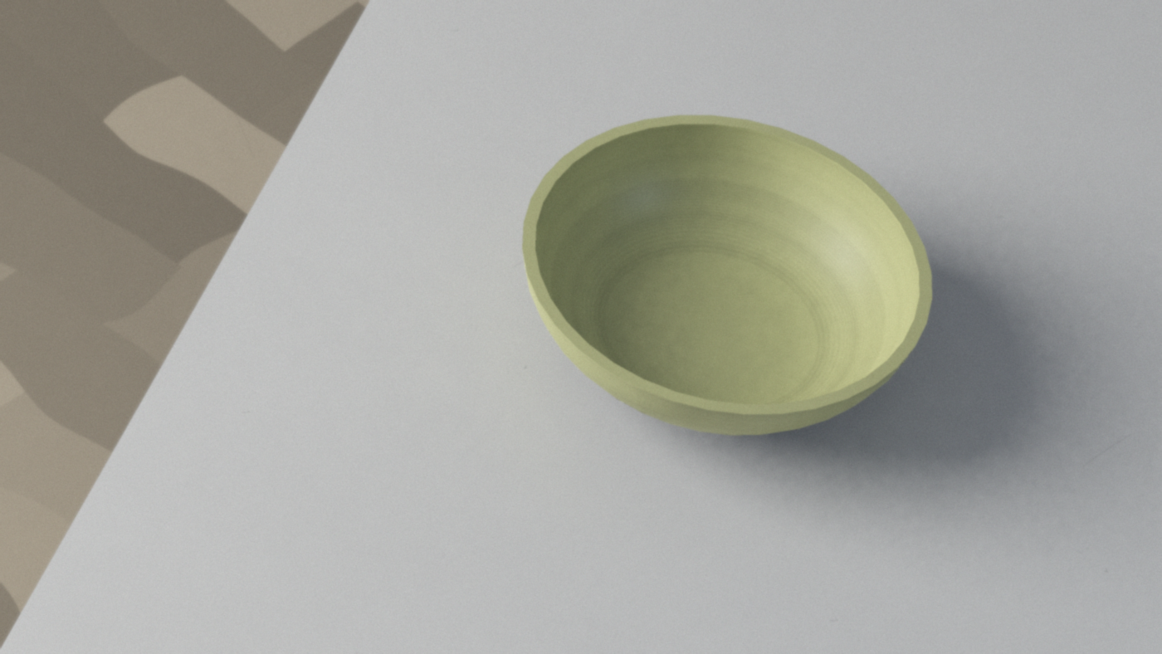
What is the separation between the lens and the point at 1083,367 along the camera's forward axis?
120.2 centimetres

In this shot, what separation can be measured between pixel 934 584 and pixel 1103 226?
12.9cm

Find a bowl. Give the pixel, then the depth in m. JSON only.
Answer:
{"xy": [725, 273], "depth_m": 1.201}

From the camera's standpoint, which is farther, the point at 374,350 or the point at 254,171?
the point at 254,171

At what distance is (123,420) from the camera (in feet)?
6.011

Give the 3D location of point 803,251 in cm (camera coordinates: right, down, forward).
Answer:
(5.2, -1.8, 120.3)

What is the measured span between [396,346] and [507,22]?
0.115 m

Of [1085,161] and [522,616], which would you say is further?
[1085,161]

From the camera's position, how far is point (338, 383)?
1164 mm

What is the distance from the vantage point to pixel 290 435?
1.151 meters

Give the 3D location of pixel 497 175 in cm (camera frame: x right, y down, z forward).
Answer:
(-2.0, -3.6, 121.8)

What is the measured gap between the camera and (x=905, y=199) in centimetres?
123.3

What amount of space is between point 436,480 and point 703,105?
145mm

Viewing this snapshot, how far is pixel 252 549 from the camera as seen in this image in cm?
112.6

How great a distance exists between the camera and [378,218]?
1202 millimetres

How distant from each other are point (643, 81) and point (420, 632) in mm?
188

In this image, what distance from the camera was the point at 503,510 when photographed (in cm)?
114.5

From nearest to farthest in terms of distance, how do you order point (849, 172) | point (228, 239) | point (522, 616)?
point (522, 616)
point (849, 172)
point (228, 239)
